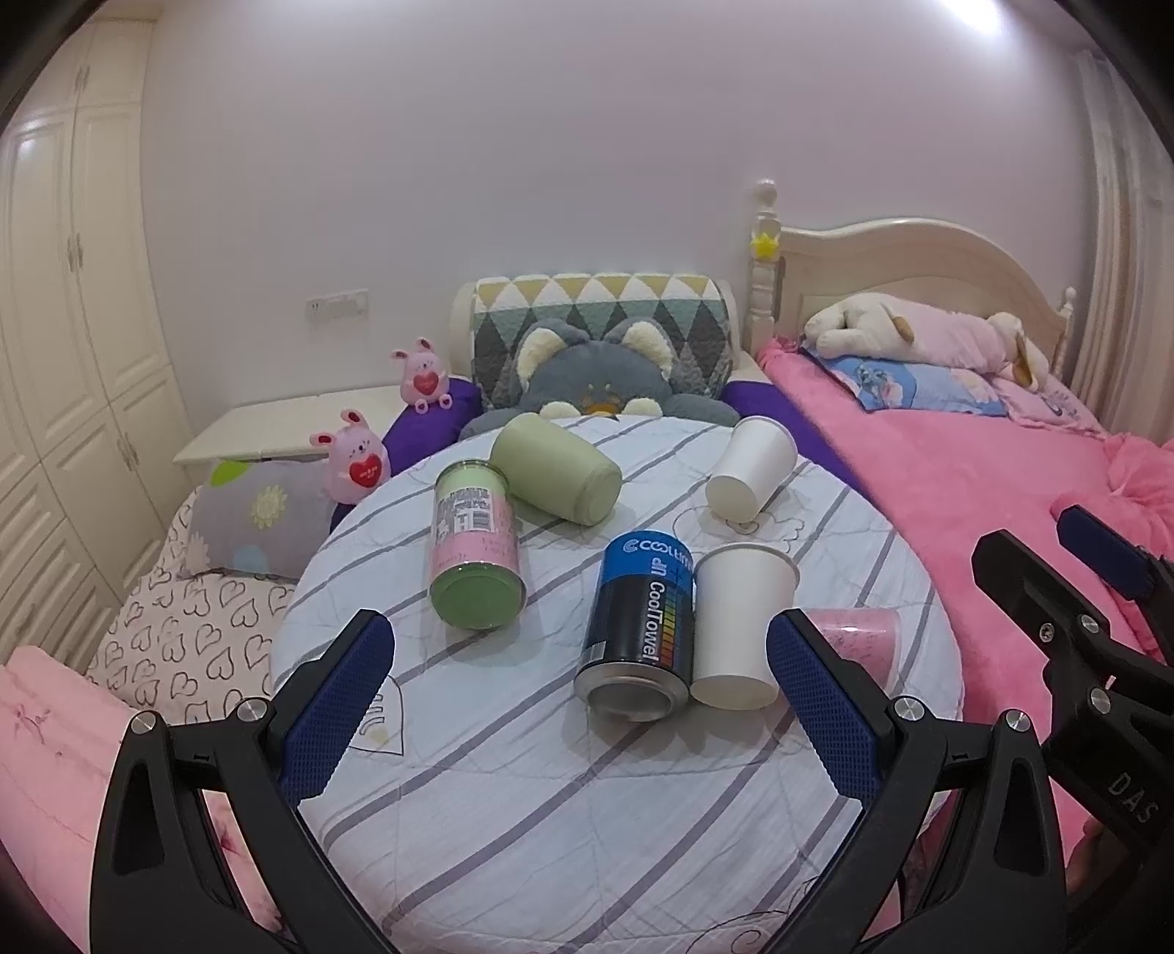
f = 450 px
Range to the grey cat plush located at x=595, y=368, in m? 0.983 metres.
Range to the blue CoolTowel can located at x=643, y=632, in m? 0.231 metres.
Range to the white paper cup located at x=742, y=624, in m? 0.236 metres.
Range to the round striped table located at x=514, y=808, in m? 0.195 metres.
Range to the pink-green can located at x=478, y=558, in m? 0.277 metres.
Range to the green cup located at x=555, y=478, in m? 0.380 metres.
